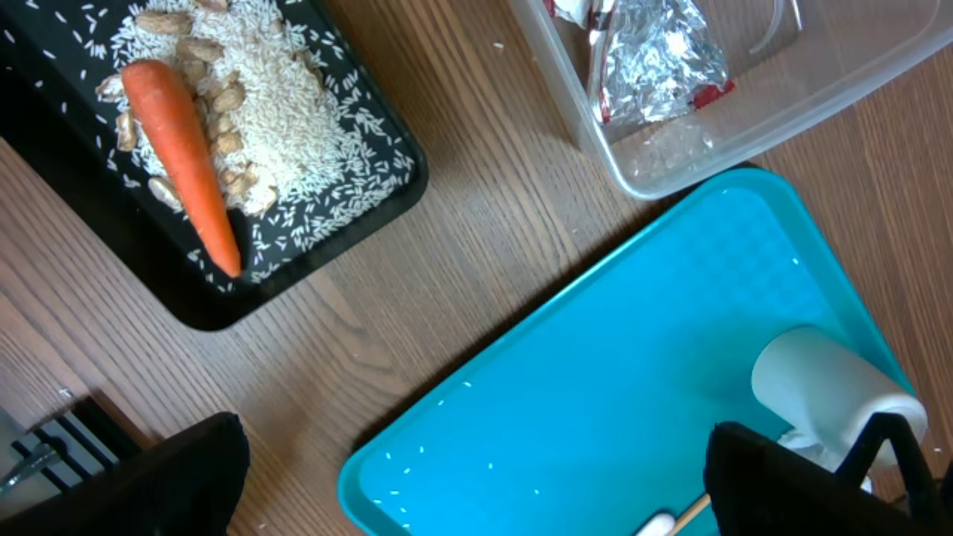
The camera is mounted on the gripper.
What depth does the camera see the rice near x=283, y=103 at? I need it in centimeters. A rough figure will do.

Its depth is about 29 centimeters.

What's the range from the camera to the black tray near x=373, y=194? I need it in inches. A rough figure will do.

The depth is 13 inches.

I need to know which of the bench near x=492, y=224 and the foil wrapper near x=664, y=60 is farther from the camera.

the bench

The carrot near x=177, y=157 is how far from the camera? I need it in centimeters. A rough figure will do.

I'd say 28 centimeters.

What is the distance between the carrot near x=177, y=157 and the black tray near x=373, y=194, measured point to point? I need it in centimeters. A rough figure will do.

About 11 centimeters.

